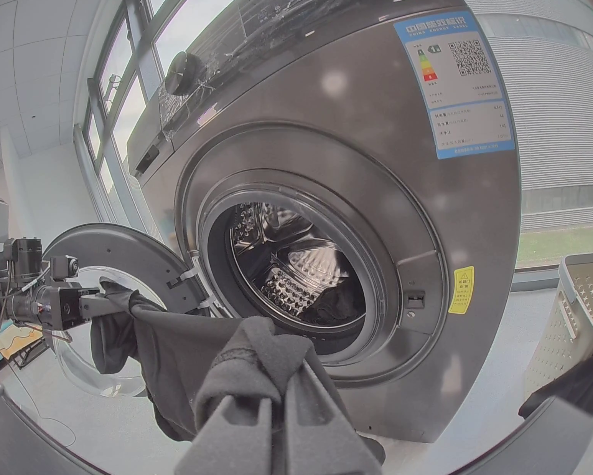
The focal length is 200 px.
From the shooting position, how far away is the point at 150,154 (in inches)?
11.10

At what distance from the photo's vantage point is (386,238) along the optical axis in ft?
0.599

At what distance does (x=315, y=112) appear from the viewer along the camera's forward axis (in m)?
0.154

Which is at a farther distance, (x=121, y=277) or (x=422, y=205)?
(x=121, y=277)

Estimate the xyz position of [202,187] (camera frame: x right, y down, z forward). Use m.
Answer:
(-0.142, -0.078, 0.279)

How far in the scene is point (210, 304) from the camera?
0.402m

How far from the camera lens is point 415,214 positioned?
6.12 inches

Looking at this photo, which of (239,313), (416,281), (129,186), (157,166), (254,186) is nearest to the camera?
(416,281)

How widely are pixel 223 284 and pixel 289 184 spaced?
0.894 ft

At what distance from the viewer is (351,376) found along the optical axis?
0.973 ft

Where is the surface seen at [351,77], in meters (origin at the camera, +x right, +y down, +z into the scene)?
(0.045, -0.123, 0.128)

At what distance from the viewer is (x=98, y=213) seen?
7.114 feet

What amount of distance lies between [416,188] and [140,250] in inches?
16.86

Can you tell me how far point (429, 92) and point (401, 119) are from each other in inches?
1.17

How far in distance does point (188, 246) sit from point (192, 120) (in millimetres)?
251

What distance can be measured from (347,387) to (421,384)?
0.442 ft

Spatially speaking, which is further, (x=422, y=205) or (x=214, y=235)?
(x=214, y=235)

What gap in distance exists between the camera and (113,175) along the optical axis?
173.7 centimetres

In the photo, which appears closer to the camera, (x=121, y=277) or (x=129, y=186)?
(x=121, y=277)

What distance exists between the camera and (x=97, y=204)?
215.1 centimetres

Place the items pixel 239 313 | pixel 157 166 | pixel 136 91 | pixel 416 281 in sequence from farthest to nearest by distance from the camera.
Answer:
pixel 136 91 > pixel 239 313 > pixel 157 166 > pixel 416 281

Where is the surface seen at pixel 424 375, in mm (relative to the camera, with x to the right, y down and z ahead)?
(173, 177, 205)

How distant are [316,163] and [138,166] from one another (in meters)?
0.369
